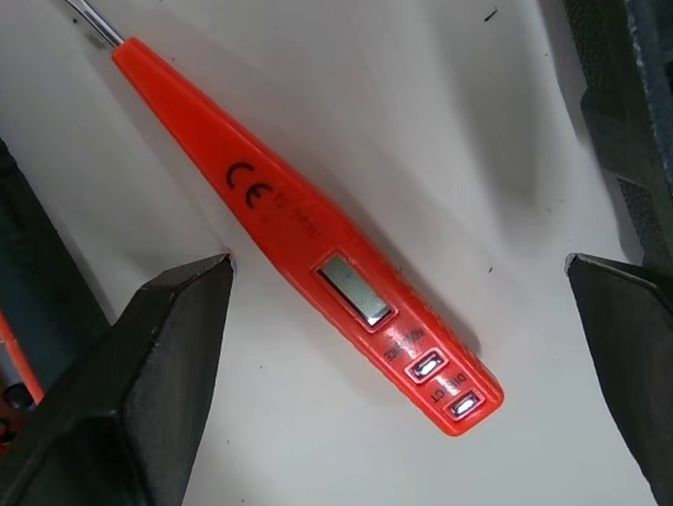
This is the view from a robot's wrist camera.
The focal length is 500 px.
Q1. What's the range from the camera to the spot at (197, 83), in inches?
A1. 3.6 in

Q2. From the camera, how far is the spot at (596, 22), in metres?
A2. 0.077 m

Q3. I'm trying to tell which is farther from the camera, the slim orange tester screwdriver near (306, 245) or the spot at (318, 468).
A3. The spot at (318, 468)

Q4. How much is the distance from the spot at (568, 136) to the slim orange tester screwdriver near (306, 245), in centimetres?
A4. 6.0 cm

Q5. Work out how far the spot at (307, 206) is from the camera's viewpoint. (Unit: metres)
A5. 0.094 m

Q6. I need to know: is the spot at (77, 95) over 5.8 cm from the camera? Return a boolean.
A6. True

